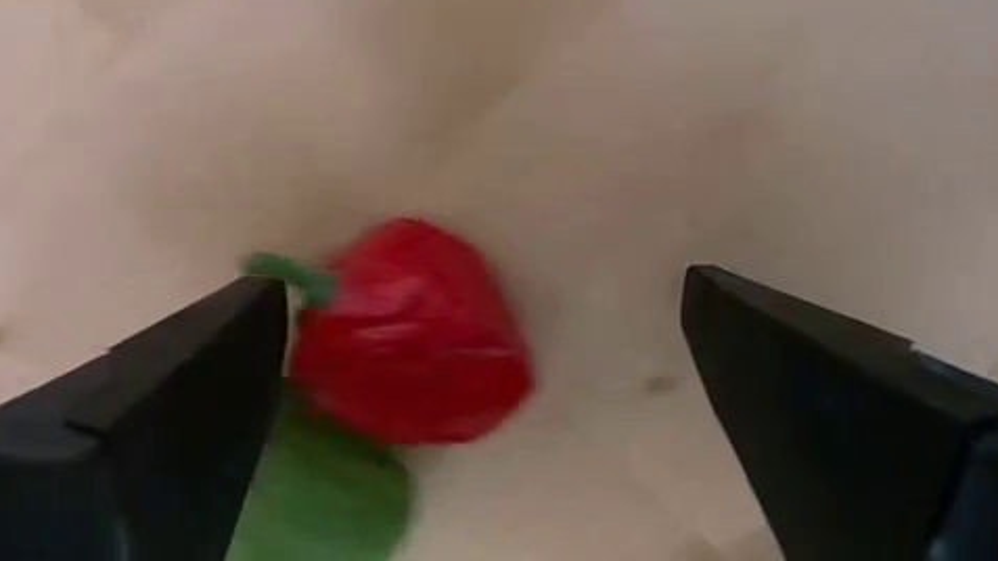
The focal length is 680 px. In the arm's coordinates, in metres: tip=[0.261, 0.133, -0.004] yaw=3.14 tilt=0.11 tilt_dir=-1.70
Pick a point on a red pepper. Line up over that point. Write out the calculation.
Red pepper: at (411, 354)
Where the gripper would land: (487, 309)
Error right in the image ≈ -0.012 m
Error up in the image ≈ -0.001 m
Image right, in the arm's axes = (cos(yaw), sin(yaw)) = (cos(3.14), sin(3.14)) = (-1.000, 0.002)
Image up, in the arm's axes = (-sin(yaw), cos(yaw)) = (-0.002, -1.000)
Move = error right × image right + error up × image up = -0.012 × (-1.000, 0.002) + (-0.001) × (-0.002, -1.000) = (0.012, 0.001) m
Target = tip + move = (0.261, 0.133) + (0.012, 0.001) = (0.273, 0.134) m
Length of the move = √(0.012² + 0.001²) = 0.012 m
Already lined up (within 0.02 m)? 0.012 < 0.02, so yes
